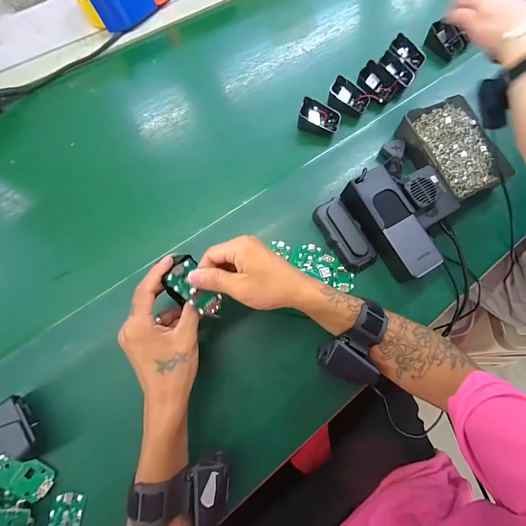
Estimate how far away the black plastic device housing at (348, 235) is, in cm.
42.0
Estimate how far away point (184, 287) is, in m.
0.310
